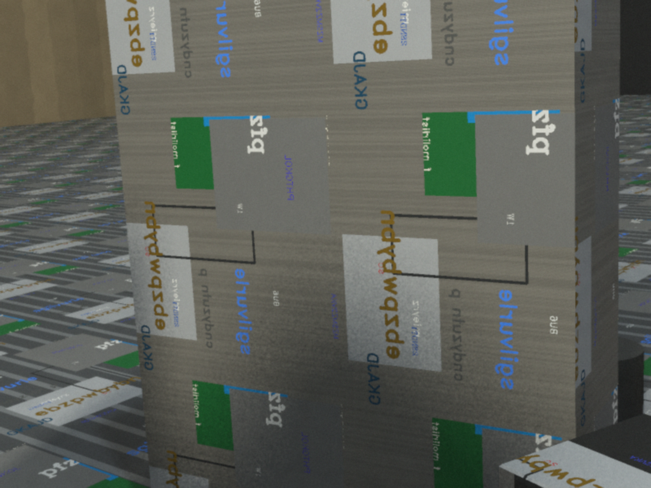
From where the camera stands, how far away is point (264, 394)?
38.2 centimetres

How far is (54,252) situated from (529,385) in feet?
2.802

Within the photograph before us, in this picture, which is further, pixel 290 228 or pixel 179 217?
pixel 179 217

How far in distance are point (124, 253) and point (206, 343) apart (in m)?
0.692

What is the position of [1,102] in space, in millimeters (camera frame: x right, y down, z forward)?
(-1304, -568, 3835)

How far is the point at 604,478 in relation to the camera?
27.1 cm

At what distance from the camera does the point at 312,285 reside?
0.360 meters

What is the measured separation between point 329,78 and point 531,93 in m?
0.074

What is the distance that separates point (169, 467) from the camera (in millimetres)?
416

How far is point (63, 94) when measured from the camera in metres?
4.060

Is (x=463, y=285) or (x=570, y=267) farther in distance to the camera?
(x=463, y=285)

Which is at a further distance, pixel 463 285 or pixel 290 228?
pixel 290 228

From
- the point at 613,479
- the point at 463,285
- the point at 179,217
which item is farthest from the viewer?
the point at 179,217

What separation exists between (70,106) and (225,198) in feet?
12.827

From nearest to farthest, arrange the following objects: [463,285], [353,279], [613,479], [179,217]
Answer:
[613,479]
[463,285]
[353,279]
[179,217]

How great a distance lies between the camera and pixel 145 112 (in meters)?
0.385

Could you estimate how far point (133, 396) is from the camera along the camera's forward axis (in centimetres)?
59.5

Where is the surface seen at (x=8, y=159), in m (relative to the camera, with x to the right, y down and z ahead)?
(-0.781, -0.210, 2.349)

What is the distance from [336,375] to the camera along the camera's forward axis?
36.2 cm

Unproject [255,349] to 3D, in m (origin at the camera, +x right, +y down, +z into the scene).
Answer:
(-0.028, 0.042, 0.379)

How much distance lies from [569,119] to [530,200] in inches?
1.14

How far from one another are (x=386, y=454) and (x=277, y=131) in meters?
0.128

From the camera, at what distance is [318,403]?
1.211 ft
